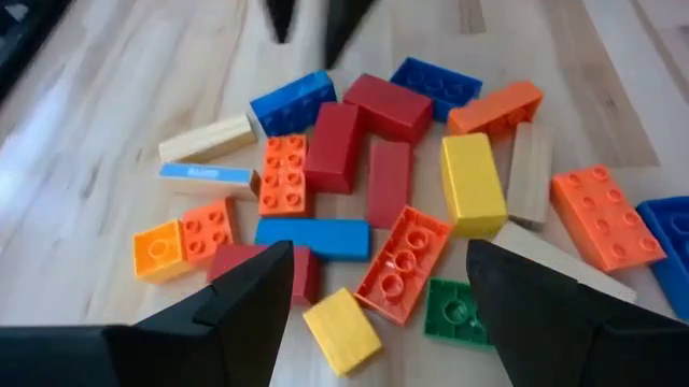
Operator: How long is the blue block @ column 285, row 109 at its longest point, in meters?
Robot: Estimated 0.061 meters.
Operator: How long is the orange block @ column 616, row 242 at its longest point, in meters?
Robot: Estimated 0.062 meters.
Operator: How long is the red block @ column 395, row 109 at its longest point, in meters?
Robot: Estimated 0.067 meters.
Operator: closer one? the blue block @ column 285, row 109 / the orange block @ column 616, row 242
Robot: The orange block.
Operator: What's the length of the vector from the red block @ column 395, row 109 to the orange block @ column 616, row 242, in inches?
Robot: 6.1 inches
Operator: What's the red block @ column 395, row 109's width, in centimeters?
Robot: Just about 3.7 centimeters.
